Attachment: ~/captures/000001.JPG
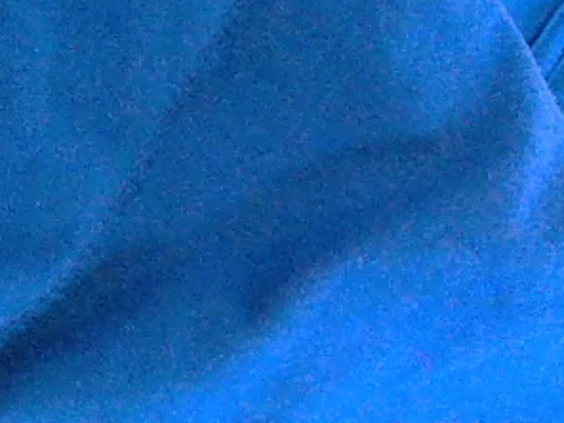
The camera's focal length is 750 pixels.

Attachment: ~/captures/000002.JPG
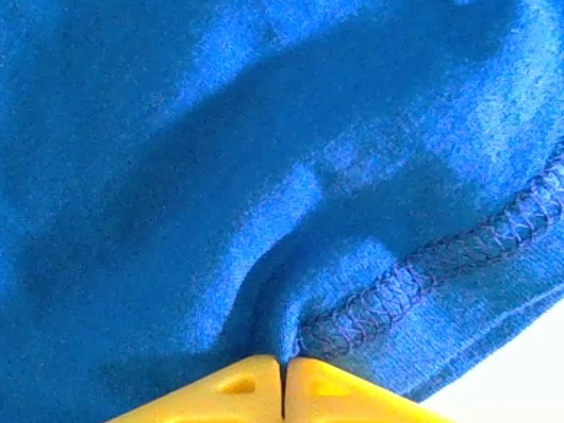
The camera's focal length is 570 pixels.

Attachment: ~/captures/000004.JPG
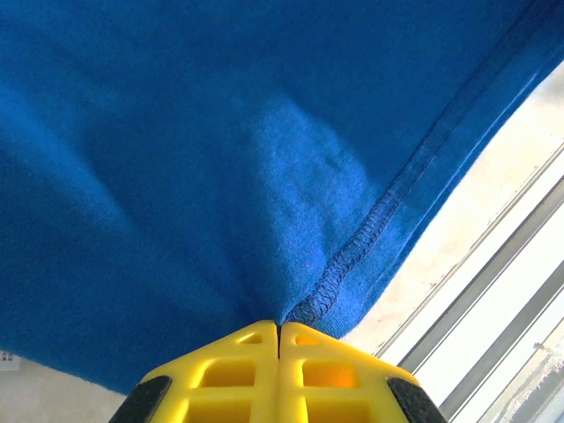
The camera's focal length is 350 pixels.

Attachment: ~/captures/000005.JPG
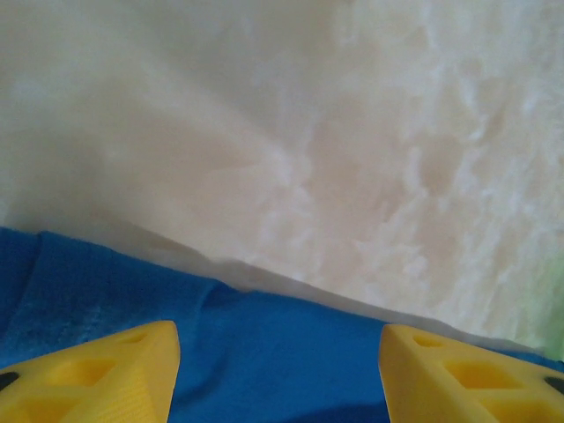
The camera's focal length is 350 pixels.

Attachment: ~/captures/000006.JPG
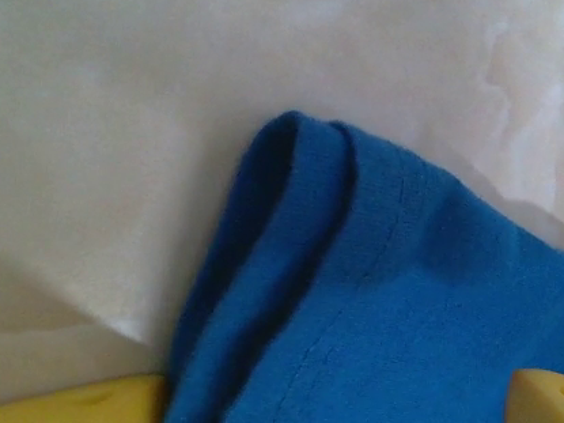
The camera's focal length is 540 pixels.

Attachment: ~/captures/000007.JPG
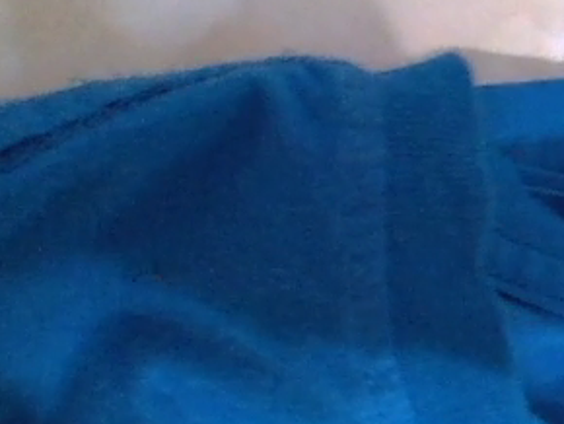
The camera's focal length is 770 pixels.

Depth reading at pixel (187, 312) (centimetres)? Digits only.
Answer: 10.1
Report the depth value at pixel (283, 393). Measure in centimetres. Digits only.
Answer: 10.5
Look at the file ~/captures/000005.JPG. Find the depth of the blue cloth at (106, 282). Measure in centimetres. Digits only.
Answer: 10.2
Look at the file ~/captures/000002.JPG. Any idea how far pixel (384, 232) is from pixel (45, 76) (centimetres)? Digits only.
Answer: 6.8
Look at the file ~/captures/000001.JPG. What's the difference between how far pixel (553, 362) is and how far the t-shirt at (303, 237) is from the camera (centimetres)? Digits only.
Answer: 3.3
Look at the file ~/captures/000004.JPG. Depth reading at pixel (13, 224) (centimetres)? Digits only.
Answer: 13.1
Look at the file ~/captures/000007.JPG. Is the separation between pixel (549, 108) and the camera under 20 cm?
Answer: yes
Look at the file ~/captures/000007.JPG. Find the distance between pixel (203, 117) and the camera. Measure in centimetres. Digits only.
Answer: 10.0
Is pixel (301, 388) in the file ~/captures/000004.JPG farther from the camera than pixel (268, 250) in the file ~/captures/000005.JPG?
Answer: no
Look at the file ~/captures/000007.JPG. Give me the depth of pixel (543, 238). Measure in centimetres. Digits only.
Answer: 12.0
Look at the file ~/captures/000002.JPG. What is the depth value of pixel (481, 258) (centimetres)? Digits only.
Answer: 9.7
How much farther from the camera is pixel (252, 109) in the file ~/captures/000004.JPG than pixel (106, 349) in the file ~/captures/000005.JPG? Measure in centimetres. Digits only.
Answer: 6.9
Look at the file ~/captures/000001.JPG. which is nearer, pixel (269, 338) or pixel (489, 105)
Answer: pixel (269, 338)
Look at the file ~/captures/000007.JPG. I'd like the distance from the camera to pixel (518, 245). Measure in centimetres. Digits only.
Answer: 11.9
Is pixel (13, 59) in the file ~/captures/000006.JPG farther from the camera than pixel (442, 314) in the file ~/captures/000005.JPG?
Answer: no
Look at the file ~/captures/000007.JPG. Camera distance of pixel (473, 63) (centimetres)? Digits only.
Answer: 12.9
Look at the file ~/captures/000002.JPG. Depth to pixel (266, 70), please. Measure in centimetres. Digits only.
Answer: 10.2
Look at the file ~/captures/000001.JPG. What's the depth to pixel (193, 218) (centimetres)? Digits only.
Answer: 14.1
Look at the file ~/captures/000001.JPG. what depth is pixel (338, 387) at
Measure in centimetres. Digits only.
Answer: 15.2
